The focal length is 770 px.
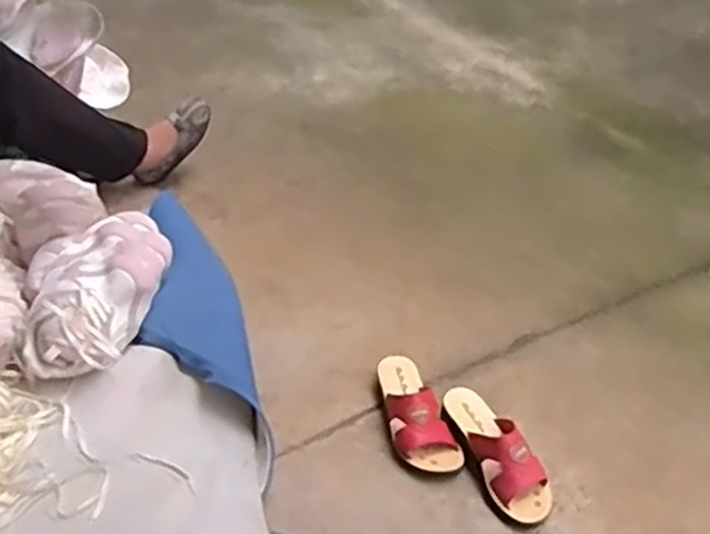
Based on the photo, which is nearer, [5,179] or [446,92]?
[5,179]

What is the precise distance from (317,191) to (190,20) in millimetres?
942

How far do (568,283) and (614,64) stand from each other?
1.24m

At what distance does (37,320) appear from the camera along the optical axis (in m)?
1.16

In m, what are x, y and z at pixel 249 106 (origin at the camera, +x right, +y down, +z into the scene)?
(-0.270, -0.410, 1.990)

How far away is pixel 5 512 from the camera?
101.3 centimetres

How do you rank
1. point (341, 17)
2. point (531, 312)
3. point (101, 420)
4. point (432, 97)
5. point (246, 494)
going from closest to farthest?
1. point (246, 494)
2. point (101, 420)
3. point (531, 312)
4. point (432, 97)
5. point (341, 17)

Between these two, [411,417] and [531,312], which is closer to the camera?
[411,417]

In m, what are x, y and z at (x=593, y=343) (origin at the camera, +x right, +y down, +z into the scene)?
(0.418, 0.134, 1.338)

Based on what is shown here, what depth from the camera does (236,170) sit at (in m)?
1.72

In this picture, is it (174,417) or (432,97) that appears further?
(432,97)

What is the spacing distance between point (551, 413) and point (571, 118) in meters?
1.06

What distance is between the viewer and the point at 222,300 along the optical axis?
1309 millimetres

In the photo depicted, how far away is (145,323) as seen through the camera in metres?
1.26

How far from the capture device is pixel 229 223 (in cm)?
154.9

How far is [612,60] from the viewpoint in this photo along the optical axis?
2.43m

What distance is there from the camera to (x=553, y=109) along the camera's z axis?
2.05 meters

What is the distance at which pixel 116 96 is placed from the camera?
1627mm

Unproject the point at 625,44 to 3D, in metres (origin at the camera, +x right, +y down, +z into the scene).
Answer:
(0.896, -0.737, 2.545)

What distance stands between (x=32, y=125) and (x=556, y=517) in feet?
3.54

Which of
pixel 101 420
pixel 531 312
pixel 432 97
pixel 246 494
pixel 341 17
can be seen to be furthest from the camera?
pixel 341 17

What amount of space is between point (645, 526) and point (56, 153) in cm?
118.6

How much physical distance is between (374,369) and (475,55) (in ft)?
4.54
